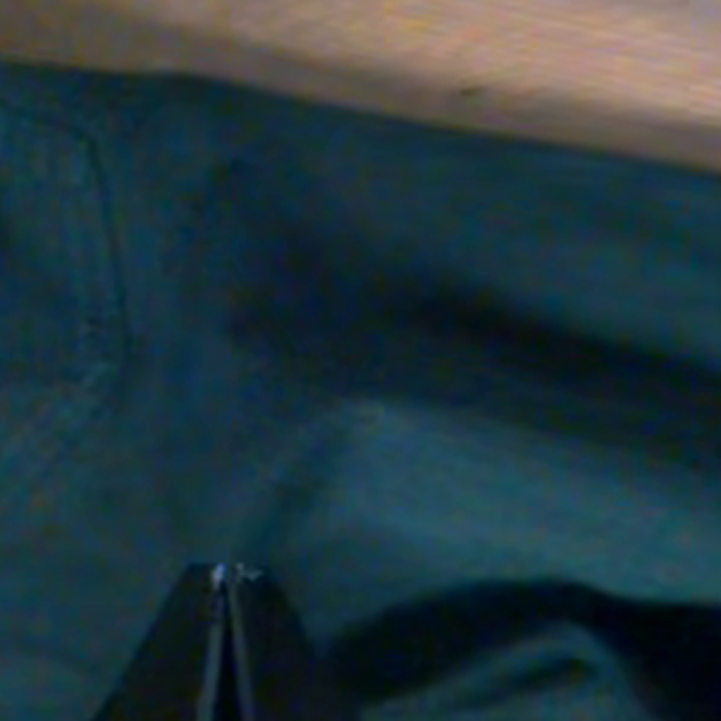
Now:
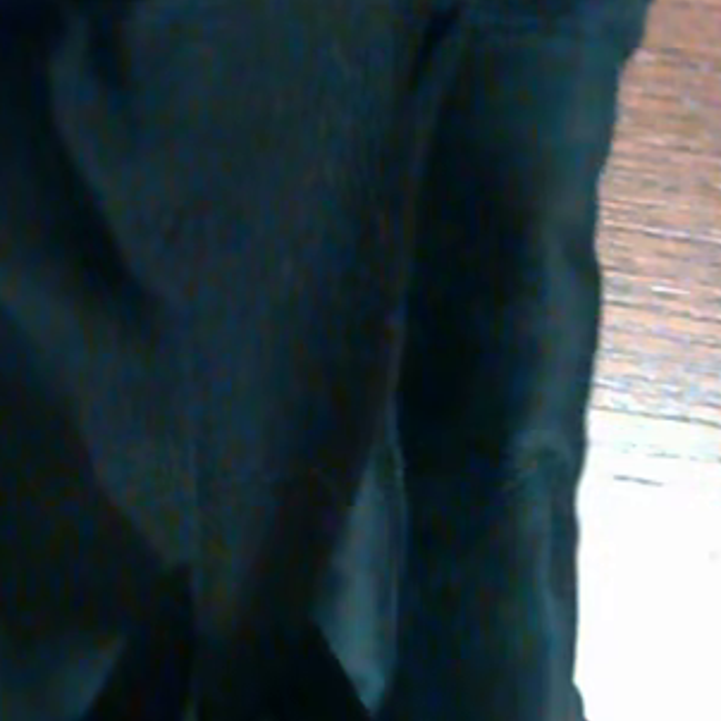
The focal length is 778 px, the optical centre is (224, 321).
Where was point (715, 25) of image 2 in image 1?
out of view
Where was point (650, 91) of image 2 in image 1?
out of view
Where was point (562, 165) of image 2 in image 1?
out of view
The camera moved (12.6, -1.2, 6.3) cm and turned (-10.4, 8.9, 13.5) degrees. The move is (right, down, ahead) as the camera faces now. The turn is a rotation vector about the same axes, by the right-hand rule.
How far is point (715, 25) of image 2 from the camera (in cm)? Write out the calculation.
Same point in image 1: out of view, so can't triangulate
Estimated depth ≈ 13.3 cm
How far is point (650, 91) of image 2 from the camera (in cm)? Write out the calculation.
Same point in image 1: out of view, so can't triangulate
Estimated depth ≈ 13.7 cm
